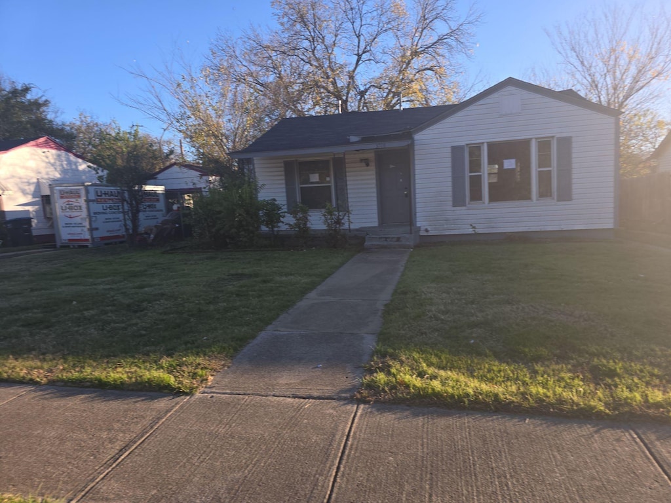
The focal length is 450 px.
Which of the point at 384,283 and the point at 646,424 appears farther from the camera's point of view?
the point at 384,283

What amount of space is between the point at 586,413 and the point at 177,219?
1576 centimetres

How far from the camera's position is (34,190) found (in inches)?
757

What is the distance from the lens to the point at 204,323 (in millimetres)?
5520

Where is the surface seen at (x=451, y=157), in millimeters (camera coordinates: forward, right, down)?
(12055, 3122, -2524)

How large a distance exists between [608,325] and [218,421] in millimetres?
4092

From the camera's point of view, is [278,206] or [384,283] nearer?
[384,283]

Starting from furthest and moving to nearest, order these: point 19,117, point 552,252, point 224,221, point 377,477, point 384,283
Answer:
point 19,117, point 224,221, point 552,252, point 384,283, point 377,477

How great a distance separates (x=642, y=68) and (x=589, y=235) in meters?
17.2

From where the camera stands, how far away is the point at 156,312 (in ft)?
19.8

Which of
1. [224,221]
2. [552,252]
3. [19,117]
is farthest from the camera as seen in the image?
[19,117]

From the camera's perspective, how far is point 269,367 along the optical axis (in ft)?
13.7

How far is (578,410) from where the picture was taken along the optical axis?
10.6 ft

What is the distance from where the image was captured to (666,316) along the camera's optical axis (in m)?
4.98

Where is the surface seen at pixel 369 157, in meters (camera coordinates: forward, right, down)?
(13.20, 0.99, -2.76)

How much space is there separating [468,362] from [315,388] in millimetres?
1418

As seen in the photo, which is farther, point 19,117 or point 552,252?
point 19,117

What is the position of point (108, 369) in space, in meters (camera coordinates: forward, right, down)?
(4.19, -2.12, 1.10)

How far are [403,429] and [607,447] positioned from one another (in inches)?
50.1

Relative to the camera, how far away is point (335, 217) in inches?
476

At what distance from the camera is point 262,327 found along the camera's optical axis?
17.5ft

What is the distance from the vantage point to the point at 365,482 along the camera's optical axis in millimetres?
2574

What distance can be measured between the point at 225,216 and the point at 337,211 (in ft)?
10.0
